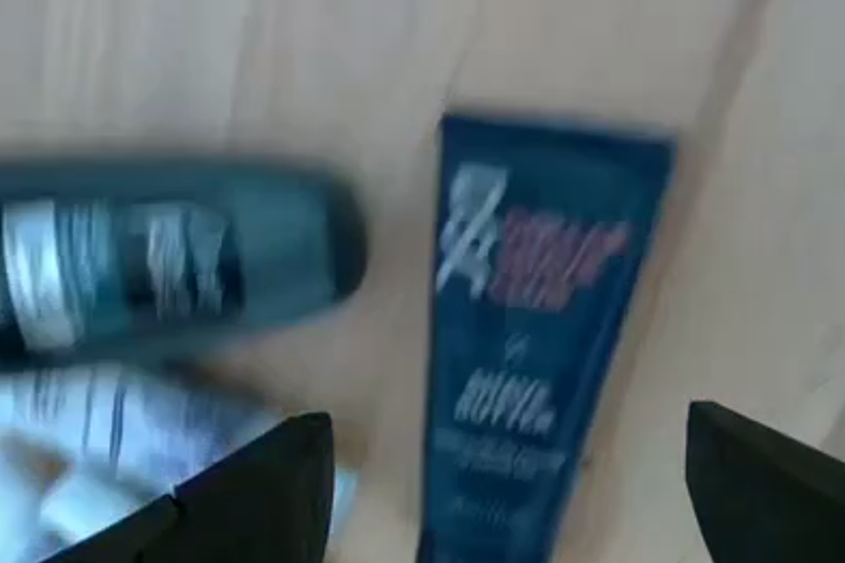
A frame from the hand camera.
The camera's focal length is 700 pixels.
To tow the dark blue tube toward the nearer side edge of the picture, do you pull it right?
yes
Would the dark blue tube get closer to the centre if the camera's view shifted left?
no
